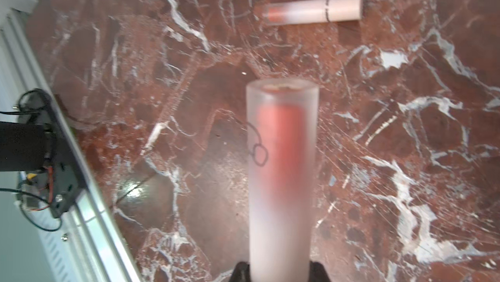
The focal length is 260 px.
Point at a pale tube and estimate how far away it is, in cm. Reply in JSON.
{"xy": [281, 100], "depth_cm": 6.2}
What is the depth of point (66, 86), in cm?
40.6
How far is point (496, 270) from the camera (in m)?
0.175
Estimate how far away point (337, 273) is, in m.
0.215
